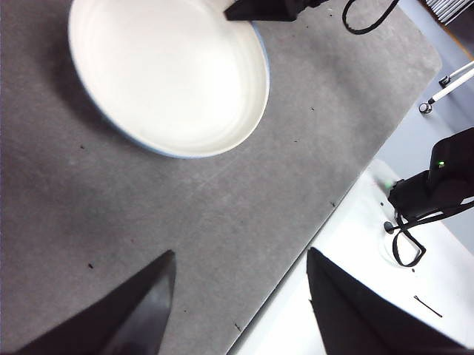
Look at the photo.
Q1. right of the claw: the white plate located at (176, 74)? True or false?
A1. false

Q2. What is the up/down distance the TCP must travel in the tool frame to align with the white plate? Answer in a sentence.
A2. In the tool frame, the up-or-down offset from the tool line to the white plate is 4.7 cm up.

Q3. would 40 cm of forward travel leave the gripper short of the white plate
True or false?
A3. false

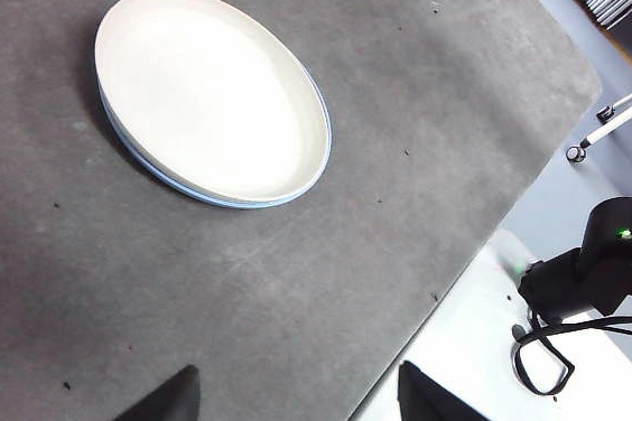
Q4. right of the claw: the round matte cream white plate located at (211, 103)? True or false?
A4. false

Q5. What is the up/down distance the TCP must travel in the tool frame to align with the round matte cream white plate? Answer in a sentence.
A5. In the tool frame, the up-or-down offset from the tool line to the round matte cream white plate is 4.0 cm up.

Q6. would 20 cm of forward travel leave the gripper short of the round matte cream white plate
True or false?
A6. true

